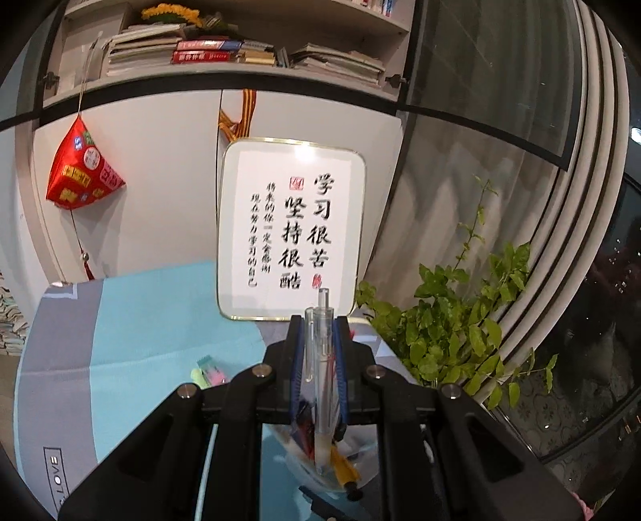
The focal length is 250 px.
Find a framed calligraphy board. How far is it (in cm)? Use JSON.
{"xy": [290, 221], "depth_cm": 31.2}
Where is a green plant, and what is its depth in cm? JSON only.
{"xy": [448, 339], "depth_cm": 53.2}
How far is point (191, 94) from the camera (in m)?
0.375
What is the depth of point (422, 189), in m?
0.750
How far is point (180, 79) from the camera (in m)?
0.355
